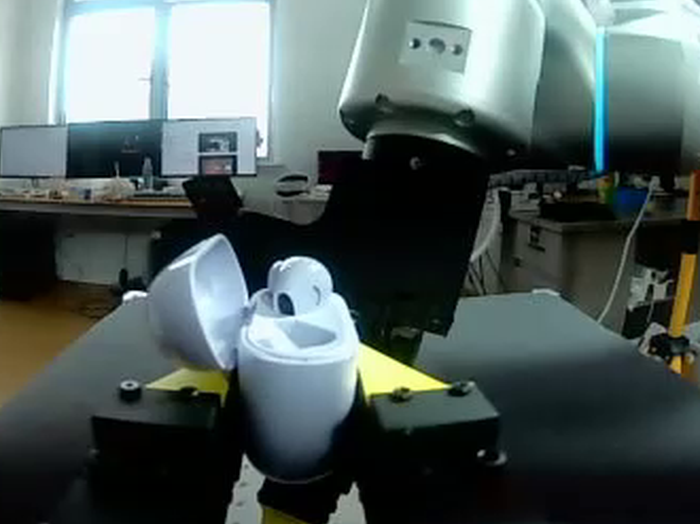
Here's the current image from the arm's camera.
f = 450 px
Prompt: The spot at pixel column 30, row 185 or the spot at pixel column 113, row 204, farther from camera? Reply in plain English.
Response: The farther one is the spot at pixel column 30, row 185.

Prompt: What distance separates the case at pixel column 295, row 372 from the camera in cm? Reply in plain English.
Response: Somewhere near 9 centimetres.

Prompt: Compute the depth of the spot at pixel column 399, row 85 in camera coordinates. Use cm. Reply in plain English.
Response: The spot at pixel column 399, row 85 sits about 17 centimetres away.

